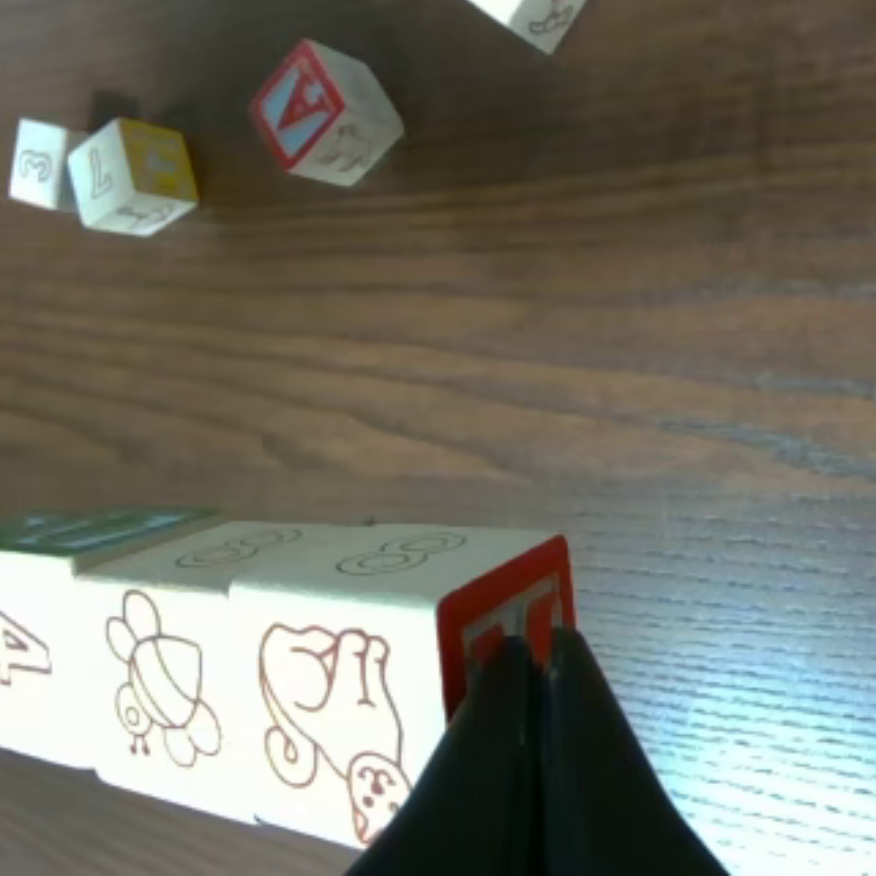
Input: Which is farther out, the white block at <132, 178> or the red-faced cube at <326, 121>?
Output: The white block.
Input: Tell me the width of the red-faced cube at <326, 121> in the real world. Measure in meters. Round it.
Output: About 0.04 m.
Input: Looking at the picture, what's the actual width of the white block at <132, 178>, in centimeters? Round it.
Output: About 4 cm.
